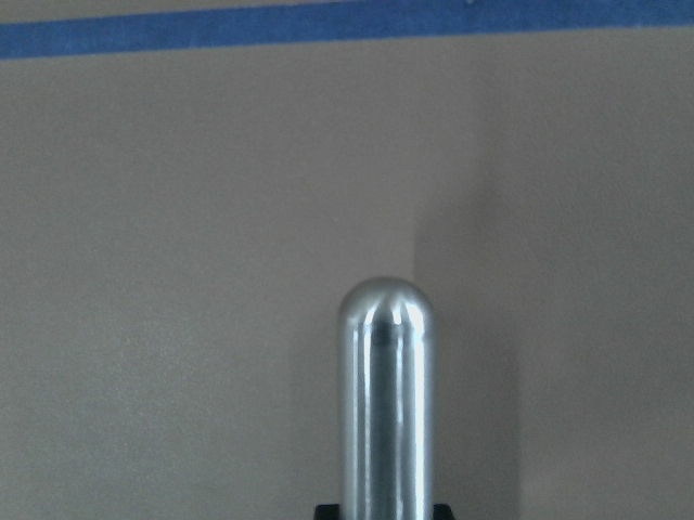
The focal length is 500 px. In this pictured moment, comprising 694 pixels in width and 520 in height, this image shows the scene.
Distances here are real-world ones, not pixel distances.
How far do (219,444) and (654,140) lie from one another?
164mm

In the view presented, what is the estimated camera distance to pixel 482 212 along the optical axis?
14.2 centimetres

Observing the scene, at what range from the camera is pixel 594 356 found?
148mm

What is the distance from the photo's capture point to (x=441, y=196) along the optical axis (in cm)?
14.2

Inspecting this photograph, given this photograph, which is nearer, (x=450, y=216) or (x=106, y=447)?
(x=450, y=216)

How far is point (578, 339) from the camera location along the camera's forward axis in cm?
14.7

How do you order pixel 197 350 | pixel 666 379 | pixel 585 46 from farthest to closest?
pixel 197 350 > pixel 666 379 > pixel 585 46

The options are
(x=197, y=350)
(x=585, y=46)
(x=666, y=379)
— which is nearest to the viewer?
(x=585, y=46)

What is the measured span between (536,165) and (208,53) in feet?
0.314

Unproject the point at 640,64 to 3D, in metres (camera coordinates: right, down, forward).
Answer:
(0.073, -0.050, 0.125)

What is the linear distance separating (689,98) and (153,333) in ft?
0.558

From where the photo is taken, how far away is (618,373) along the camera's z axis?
14.8 centimetres

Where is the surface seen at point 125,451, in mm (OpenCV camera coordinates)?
(-82, 70, 186)

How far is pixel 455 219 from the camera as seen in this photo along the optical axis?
14.3cm

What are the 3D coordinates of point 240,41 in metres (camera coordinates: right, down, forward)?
(-0.030, -0.061, 0.139)

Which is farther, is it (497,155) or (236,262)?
(236,262)

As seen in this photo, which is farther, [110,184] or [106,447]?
[106,447]

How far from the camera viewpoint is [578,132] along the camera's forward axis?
0.433 feet

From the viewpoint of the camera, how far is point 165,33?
0.142m

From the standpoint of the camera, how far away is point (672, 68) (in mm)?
125

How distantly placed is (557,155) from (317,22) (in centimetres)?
7.3

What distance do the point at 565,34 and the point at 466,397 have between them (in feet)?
0.347

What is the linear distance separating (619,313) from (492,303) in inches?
1.38
